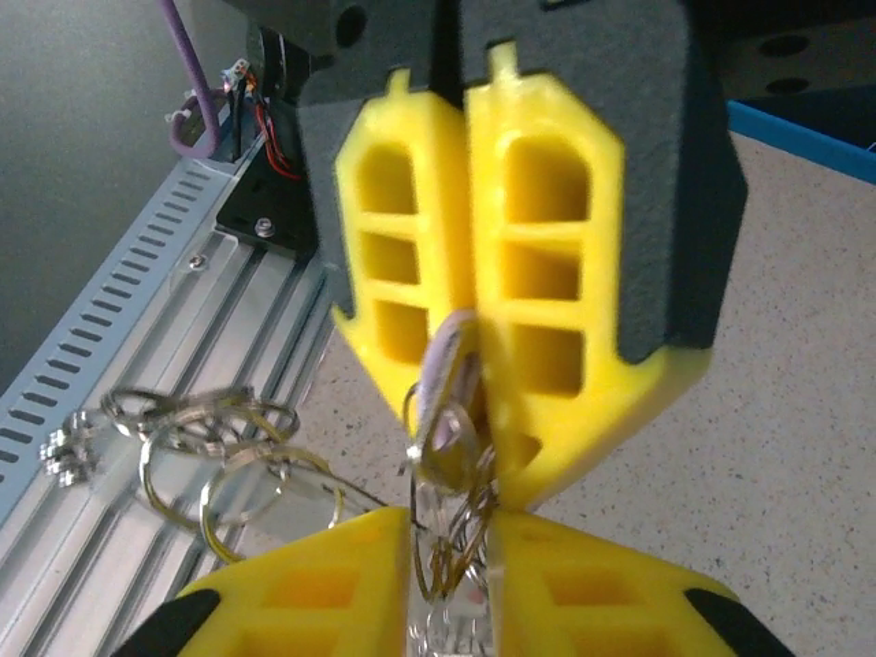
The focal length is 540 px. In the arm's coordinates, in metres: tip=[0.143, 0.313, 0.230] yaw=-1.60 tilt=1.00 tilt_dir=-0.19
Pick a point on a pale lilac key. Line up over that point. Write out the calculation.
Pale lilac key: at (451, 362)
Going straight down, the gripper lands at: (345, 605)
Error right in the picture ≈ -0.006 m (measured parallel to the ground, though from here the point appears right of the landing spot)
Error up in the picture ≈ 0.017 m
Picture right, in the arm's axes = (cos(yaw), sin(yaw)) = (cos(-1.60), sin(-1.60)) = (-0.029, -1.000)
Picture up, in the arm's axes = (-sin(yaw), cos(yaw)) = (1.000, -0.029)
Move = error right * picture right + error up * picture up = -0.006 * (-0.029, -1.000) + 0.017 * (1.000, -0.029) = (0.017, 0.006) m
Target = tip + move = (0.143, 0.313) + (0.017, 0.006) = (0.160, 0.319) m
Distance to move = sqrt(0.017^2 + 0.006^2) = 0.018 m
Lined up to begin with (within 0.02 m)? 0.018 < 0.02, so yes
